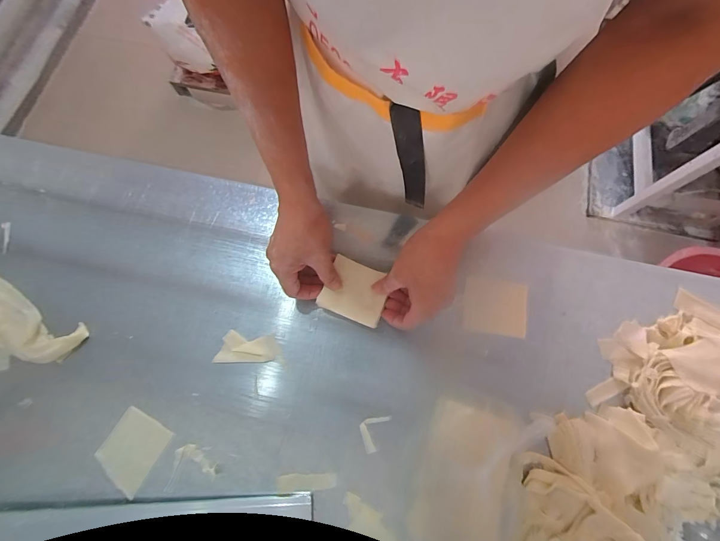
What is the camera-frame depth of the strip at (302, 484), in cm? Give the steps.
Edges: (275, 483), (337, 480)
True size parallel to the image plane ~ 7.8 cm
Size in the image = sqrt((337 - 275)**2 + (483 - 480)**2) = 62 px
Focal length ~ 340 px
Distance = focal length * true size / size in the image = 340 * 7.8 / 62 = 42.8 cm
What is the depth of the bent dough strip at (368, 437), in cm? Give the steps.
Edges: (383, 416), (367, 453)
True size parallel to the image plane ~ 5.3 cm
Size in the image = sqrt((383 - 367)**2 + (453 - 416)**2) = 40 px
Distance = focal length * true size / size in the image = 340 * 5.3 / 40 = 45.0 cm
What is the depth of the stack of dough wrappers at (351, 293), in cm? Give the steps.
Edges: (320, 291), (380, 317)
True size parallel to the image plane ~ 9.3 cm
Size in the image = sqrt((380 - 320)**2 + (317 - 291)**2) = 65 px
Distance = focal length * true size / size in the image = 340 * 9.3 / 65 = 48.6 cm
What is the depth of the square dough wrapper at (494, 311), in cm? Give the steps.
Edges: (461, 307), (527, 307)
True size parallel to the image plane ~ 9.4 cm
Size in the image = 527 - 461 = 66 px
Distance = focal length * true size / size in the image = 340 * 9.4 / 66 = 48.4 cm
